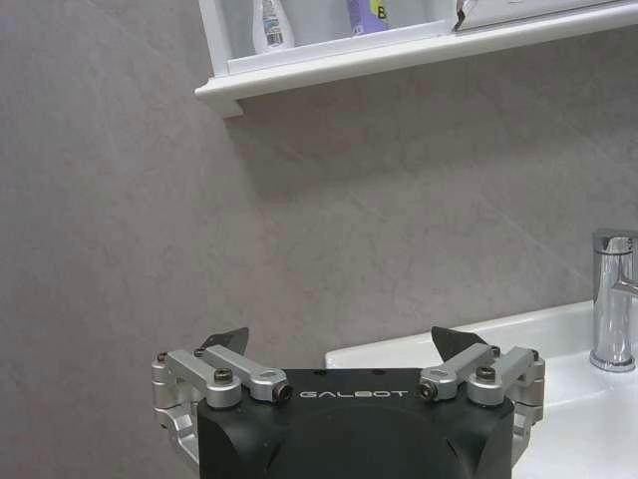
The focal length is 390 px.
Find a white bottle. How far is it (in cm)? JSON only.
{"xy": [273, 35], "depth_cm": 45.9}
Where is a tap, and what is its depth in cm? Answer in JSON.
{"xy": [614, 244], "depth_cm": 48.7}
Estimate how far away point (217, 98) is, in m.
0.433
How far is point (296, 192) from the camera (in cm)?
55.7
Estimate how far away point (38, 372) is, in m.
0.587
